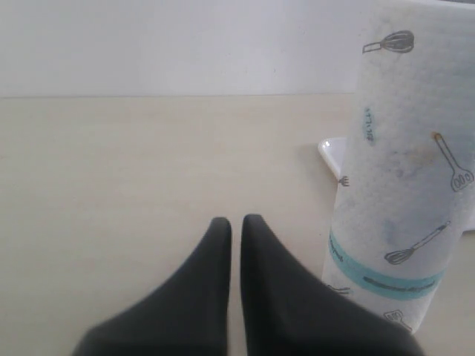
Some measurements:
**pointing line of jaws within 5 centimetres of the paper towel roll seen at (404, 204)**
No.

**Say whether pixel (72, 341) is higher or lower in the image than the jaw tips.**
In the image, pixel (72, 341) appears lower than the jaw tips.

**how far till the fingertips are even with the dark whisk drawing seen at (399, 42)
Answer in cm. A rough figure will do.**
8 centimetres from the fingertips.

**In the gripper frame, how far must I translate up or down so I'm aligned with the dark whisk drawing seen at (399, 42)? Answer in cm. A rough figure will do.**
You'd move 6 centimetres up.

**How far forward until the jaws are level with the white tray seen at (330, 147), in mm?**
380 millimetres forward.

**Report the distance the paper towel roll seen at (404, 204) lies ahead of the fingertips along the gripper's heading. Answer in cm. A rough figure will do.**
8 centimetres along the approach axis.

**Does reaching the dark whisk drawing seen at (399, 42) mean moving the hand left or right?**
My answer: right.

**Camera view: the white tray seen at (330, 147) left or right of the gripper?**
Right, judging by the image.

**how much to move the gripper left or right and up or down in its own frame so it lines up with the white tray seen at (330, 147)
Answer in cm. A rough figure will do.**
Shift 13 centimetres right and 9 centimetres down.

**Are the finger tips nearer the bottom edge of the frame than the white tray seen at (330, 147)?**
Yes.

